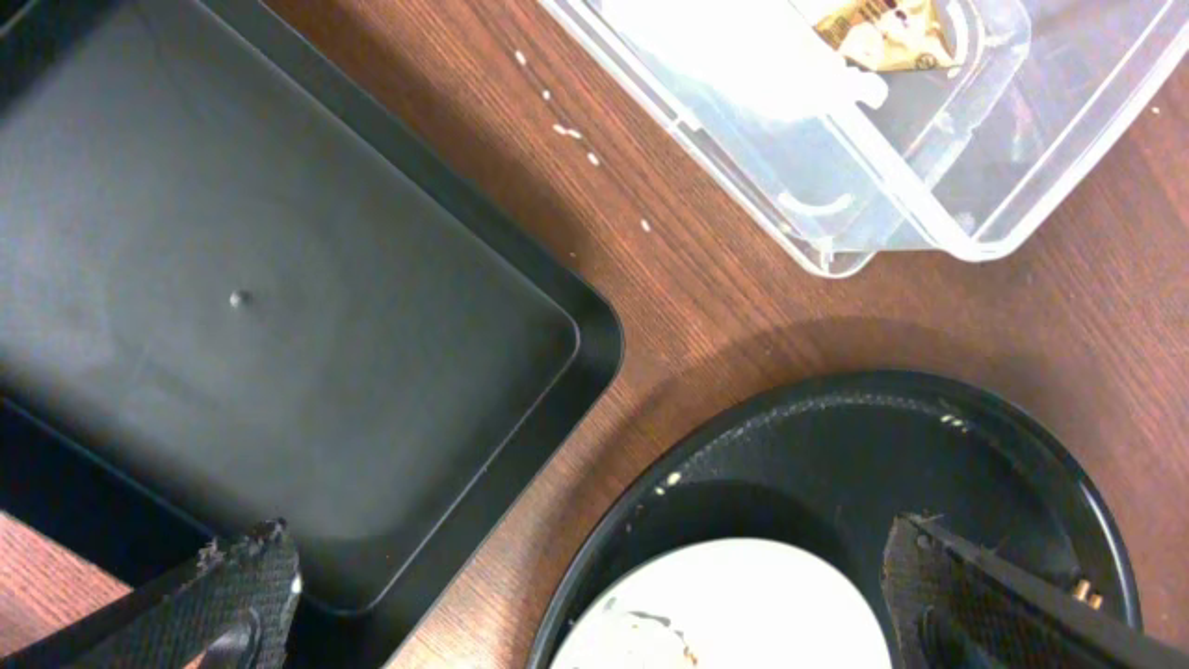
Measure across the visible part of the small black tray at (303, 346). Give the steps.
Physical size: about 19.3 cm
Opposite edges: (45, 531), (384, 110)
Apparent size = sqrt((384 - 45)^2 + (531 - 110)^2) = 541 px
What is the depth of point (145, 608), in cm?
6.5
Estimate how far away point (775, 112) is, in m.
0.26
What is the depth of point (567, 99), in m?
0.28
